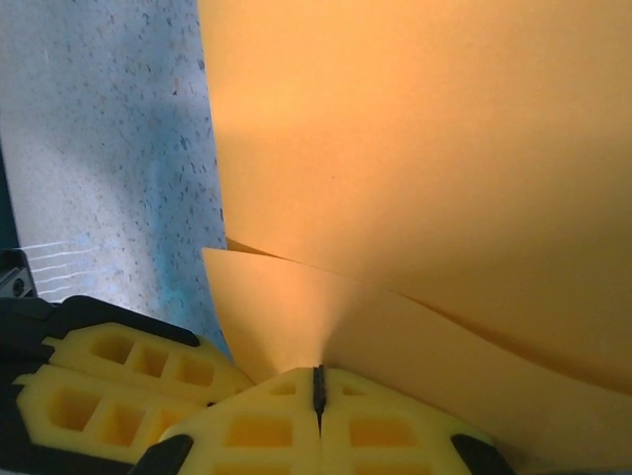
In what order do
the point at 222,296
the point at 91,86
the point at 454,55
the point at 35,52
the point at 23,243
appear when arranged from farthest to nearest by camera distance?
1. the point at 23,243
2. the point at 35,52
3. the point at 91,86
4. the point at 222,296
5. the point at 454,55

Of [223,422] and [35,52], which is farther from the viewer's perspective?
[35,52]

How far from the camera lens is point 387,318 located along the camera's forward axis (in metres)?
0.076

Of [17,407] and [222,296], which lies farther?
[222,296]

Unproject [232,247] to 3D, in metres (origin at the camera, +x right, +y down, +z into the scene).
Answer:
(-0.023, 0.003, 0.114)

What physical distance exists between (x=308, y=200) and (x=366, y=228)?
1.7cm

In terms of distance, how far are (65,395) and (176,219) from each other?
0.224 ft

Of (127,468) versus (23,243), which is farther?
(23,243)

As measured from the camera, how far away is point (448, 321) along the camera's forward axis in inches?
2.61

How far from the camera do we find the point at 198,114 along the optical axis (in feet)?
0.397

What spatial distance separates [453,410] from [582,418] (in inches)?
0.79

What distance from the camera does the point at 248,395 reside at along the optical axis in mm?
76

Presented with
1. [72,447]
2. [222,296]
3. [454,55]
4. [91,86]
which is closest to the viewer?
[454,55]

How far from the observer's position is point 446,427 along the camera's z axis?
6.4 cm

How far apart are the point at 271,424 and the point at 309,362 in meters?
0.028

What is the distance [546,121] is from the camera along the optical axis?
2.07 inches

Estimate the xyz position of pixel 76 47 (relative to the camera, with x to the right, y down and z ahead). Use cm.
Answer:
(-12.0, -9.4, 20.3)

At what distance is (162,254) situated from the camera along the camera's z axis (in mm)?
163

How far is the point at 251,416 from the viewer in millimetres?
70

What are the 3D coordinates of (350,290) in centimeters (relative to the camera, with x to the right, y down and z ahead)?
(0.7, 1.0, 8.2)

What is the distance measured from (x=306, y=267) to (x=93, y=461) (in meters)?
0.059

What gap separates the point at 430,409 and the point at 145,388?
70mm

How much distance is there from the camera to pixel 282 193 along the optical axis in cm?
9.3
